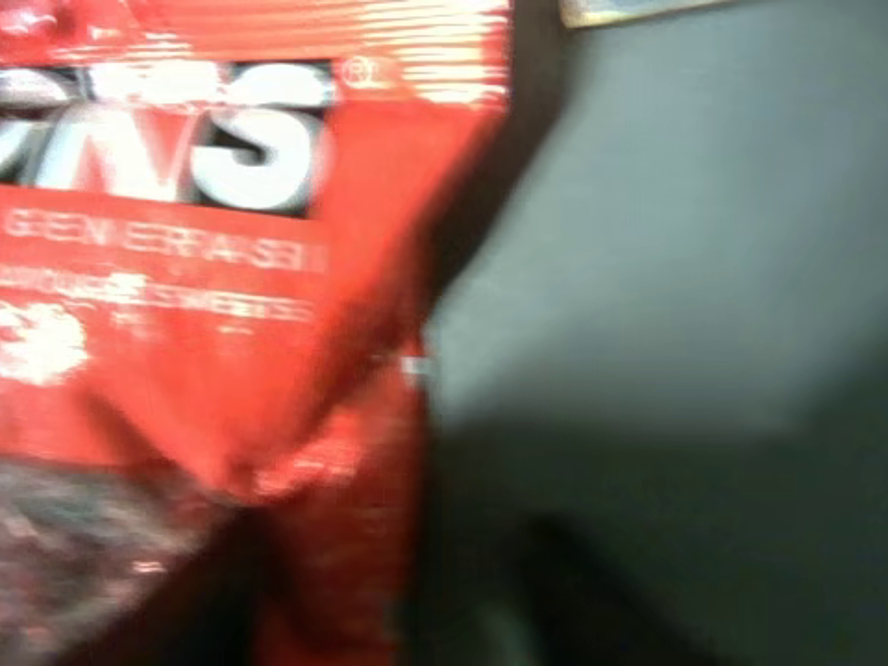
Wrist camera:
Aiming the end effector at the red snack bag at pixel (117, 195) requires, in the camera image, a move up.
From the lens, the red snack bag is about 8.8 cm away.
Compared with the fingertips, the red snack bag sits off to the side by 3.9 cm left.
